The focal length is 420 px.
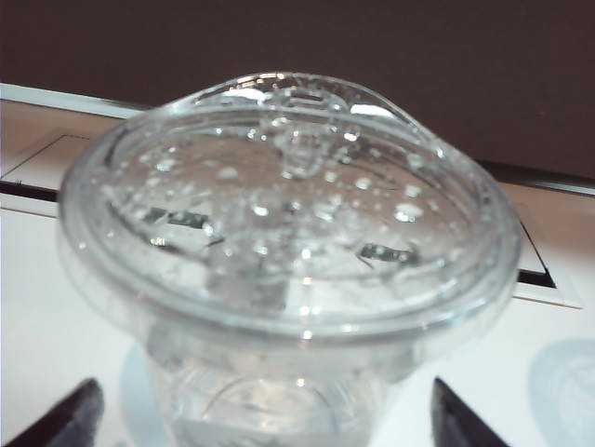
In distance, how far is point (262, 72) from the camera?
34.6 cm

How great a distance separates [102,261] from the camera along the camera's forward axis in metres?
0.238

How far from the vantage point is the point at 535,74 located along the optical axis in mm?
320

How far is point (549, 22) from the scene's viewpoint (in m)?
0.298

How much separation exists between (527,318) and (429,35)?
209mm

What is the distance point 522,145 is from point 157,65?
31.3 centimetres

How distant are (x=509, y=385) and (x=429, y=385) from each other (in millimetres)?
40

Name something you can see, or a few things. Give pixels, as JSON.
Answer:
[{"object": "coffee cup", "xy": [287, 233]}]

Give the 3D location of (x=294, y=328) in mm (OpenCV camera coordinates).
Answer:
(-6, 51, 209)

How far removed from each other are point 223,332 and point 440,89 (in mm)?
254

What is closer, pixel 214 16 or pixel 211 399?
pixel 211 399

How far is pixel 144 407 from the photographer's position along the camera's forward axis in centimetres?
17.2

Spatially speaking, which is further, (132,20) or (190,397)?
(132,20)

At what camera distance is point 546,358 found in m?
0.218

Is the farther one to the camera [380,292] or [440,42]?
[440,42]

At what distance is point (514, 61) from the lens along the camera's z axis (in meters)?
0.317

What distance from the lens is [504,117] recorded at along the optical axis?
0.344m

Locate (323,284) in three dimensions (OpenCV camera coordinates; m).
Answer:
(0.010, 0.034, 0.243)
